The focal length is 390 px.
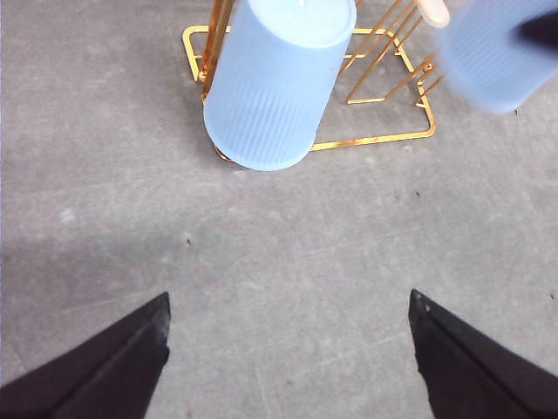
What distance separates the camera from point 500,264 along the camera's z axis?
1.240 feet

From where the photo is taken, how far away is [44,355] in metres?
0.235

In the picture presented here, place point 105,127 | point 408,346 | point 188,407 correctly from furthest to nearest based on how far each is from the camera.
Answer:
point 408,346, point 105,127, point 188,407

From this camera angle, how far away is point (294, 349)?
286 mm

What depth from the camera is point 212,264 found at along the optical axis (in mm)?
288

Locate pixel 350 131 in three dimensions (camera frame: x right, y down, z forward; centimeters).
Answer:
(5.6, -7.3, 37.3)

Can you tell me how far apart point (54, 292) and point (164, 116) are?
0.150m

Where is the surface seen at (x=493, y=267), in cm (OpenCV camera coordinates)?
(19.0, 5.5, 37.4)

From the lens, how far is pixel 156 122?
0.311 meters

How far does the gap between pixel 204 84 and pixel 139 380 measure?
0.860 feet

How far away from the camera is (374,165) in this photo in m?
0.369

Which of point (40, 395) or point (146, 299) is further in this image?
point (146, 299)

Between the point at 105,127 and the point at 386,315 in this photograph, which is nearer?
the point at 105,127

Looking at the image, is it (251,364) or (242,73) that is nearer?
(242,73)

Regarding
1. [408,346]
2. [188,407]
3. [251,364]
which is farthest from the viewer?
[408,346]

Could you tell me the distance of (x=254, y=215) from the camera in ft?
1.024

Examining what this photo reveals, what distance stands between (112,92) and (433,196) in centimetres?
29.4

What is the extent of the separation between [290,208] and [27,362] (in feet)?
0.661

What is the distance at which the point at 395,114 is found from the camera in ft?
1.313

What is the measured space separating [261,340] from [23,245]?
0.546ft

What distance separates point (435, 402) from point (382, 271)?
23.1 centimetres

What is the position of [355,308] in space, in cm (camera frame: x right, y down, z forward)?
(5.1, 7.9, 31.3)

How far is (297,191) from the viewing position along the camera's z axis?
13.11 inches
